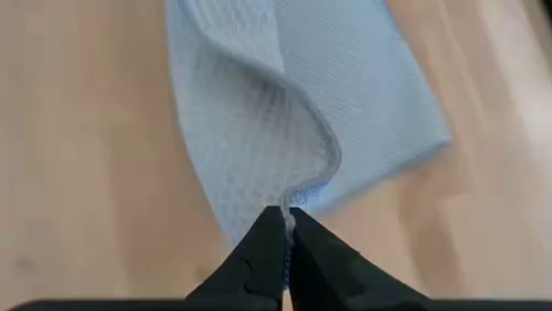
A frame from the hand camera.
So how far away from us is the spot at pixel x=407, y=43 in this picture? Reply in plain English. Answer: The spot at pixel x=407, y=43 sits about 38 cm away.
What depth would a depth sensor at the camera report for the spot at pixel x=492, y=233? Reply in plain English. Answer: Depth: 36 cm.
Need depth of the spot at pixel x=478, y=24 from the camera. Reply in plain English. Answer: Estimated at 42 cm.
How far apart, point to point, are the spot at pixel x=121, y=170 and the spot at pixel x=361, y=181? Reply in plain English. Answer: I get 20 cm.
i need the depth for the spot at pixel x=121, y=170
Reply in plain English. Answer: Estimated at 27 cm.
camera to the spot at pixel x=500, y=202 distance pls
Reply in plain English. Answer: Maybe 37 cm.
Please compute the straight-line distance between the spot at pixel x=49, y=42 and the spot at pixel x=500, y=202. Reply in plain English. Answer: Close to 43 cm.
